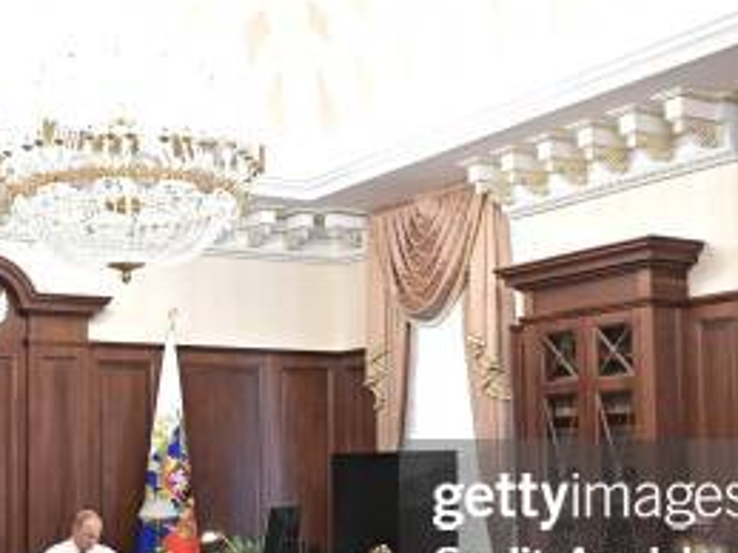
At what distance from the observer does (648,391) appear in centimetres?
768

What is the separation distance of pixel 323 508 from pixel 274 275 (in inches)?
78.2

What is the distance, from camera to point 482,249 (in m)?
9.32

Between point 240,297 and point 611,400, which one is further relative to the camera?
point 240,297

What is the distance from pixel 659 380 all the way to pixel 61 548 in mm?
3611

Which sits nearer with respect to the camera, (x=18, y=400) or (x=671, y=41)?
(x=671, y=41)

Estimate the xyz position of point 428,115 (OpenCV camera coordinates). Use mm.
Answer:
(385, -1058, 8932)

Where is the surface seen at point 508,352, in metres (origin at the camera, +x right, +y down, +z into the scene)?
(0.92, 0.51, 9.01)

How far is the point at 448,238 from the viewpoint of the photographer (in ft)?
31.7

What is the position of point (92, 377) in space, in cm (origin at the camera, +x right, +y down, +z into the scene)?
(-211, 77, 1000)

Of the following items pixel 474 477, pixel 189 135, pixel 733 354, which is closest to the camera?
pixel 189 135

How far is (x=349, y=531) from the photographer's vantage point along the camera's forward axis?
979 centimetres

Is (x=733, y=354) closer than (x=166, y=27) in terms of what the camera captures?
Yes

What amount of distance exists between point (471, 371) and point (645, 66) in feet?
9.11

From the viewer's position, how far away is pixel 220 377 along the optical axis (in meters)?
10.7

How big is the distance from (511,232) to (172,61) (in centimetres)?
302

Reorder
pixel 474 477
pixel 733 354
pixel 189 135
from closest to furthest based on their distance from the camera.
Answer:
pixel 189 135 < pixel 733 354 < pixel 474 477

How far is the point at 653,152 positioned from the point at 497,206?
4.70 ft

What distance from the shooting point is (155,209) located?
647 cm

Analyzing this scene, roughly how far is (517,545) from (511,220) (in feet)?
7.14

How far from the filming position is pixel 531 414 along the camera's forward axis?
8548 mm

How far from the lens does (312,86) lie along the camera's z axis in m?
10.1

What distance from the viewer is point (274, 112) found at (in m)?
10.2
